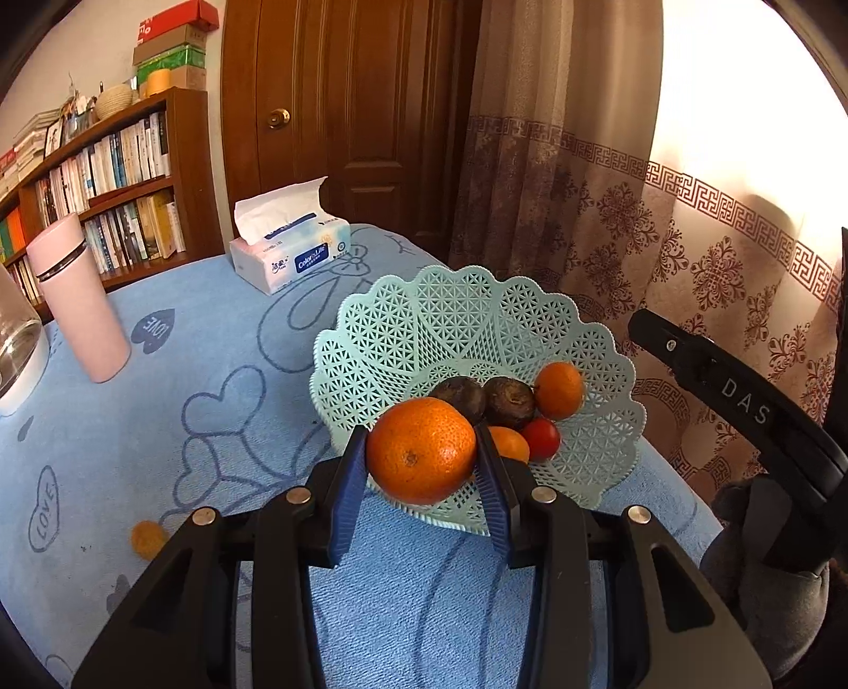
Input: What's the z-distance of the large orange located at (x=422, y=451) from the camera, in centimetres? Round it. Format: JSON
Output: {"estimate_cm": 10}
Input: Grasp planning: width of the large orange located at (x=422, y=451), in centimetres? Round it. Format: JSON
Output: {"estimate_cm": 4}
